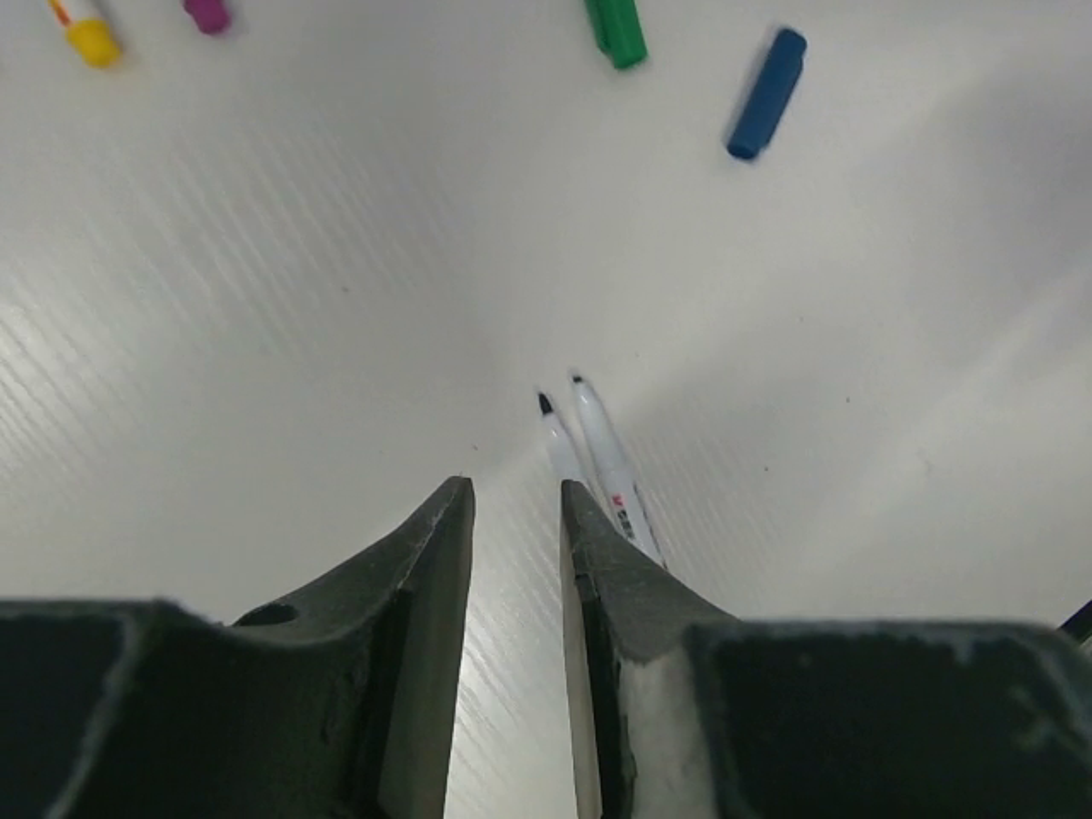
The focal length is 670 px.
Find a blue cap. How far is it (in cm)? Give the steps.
Location: (782, 67)
Edge pixels: (740, 159), (797, 33)
Apparent size = √((797 - 740)² + (159 - 33)²) = 138 px
True size ≈ 4.4 cm
Distance = focal length · true size / apparent size = 670 · 4.4 / 138 = 21.4 cm
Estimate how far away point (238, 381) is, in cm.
18.7
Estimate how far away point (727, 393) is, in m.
0.22
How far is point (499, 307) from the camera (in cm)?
20.4
